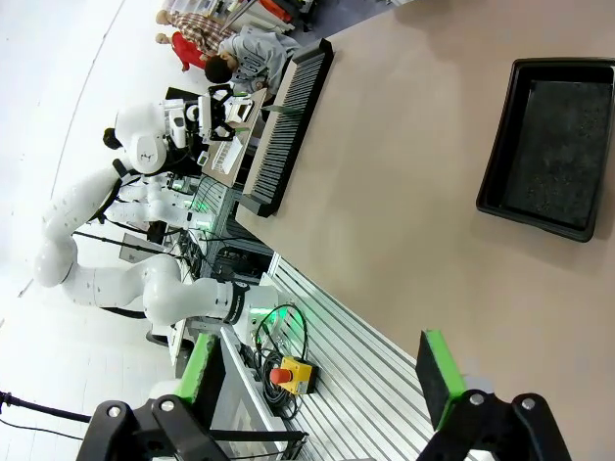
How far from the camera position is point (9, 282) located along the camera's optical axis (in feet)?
12.396

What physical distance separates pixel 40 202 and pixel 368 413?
17.989 feet

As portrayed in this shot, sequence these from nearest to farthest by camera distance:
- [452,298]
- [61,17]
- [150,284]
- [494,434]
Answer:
[494,434] < [452,298] < [150,284] < [61,17]

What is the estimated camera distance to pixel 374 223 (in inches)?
20.99

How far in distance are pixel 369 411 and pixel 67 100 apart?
5.321 metres

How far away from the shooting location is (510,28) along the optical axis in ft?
1.203

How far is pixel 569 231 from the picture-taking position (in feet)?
0.812

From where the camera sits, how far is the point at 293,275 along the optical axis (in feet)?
3.353

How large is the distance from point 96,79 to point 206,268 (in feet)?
12.912

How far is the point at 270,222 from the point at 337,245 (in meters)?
0.310

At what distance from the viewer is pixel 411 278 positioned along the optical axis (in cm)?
43.9

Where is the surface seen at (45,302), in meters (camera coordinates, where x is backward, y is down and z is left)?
(-3.858, 0.980, 3.646)

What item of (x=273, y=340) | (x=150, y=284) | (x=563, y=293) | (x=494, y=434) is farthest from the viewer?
(x=273, y=340)

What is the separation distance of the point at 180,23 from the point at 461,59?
12.131 ft

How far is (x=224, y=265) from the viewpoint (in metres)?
2.562

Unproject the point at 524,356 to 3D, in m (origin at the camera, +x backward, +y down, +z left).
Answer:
(-0.276, 0.120, -0.208)

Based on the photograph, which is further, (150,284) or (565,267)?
(150,284)

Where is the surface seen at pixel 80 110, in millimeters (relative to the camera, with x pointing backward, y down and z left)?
(-4090, -1740, 3231)

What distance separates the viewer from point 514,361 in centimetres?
28.4

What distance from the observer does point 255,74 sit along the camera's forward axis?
2.388 metres

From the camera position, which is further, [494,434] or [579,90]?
[579,90]

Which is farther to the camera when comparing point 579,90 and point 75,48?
point 75,48

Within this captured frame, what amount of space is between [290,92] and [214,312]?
66.4cm
